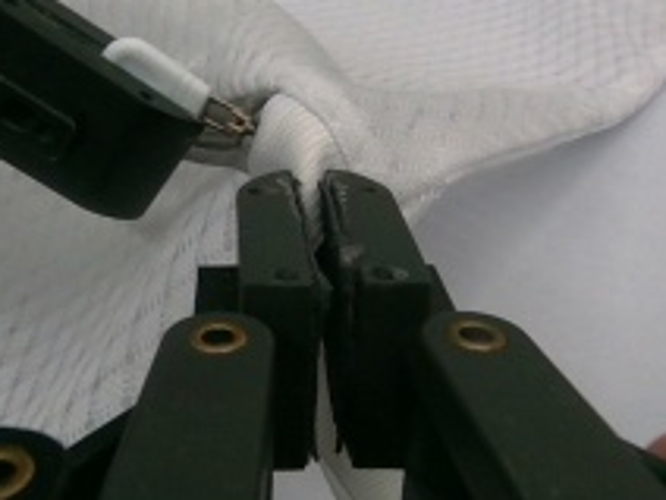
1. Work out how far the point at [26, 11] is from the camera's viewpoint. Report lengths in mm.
The depth is 110 mm.
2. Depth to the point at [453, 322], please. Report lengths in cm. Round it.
7 cm or so.
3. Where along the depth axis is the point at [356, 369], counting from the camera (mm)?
Maybe 78 mm.
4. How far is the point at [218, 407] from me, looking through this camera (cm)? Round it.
Around 6 cm.
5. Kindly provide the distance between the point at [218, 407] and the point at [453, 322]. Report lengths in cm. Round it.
The distance is about 3 cm.
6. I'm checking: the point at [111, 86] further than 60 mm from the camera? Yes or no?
Yes.
